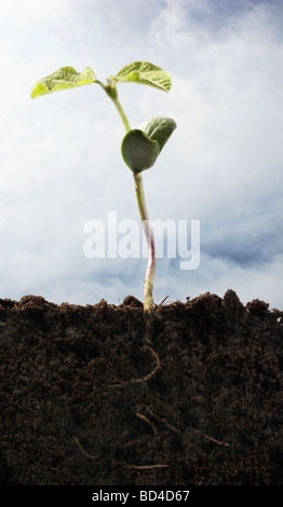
Operator: From this photo, how wide is the green seedling located at (133, 139), in mm? No need to be exact.
Robot: 61
Operator: From the camera, how far is the plant stem located at (140, 208), in mm? No need to be exact.
Robot: 339
Operator: I need the length of the green seedling located at (133, 139). Give it in mm. No need to be exact.
Robot: 99
Operator: How long is the plant stem located at (140, 208), measured along its longest visible side, in mm? No need to be exact.
Robot: 95
Operator: How far is it from the plant stem located at (140, 208) over to the green seedling located at (133, 139), in mm? No need to be exact.
Robot: 33
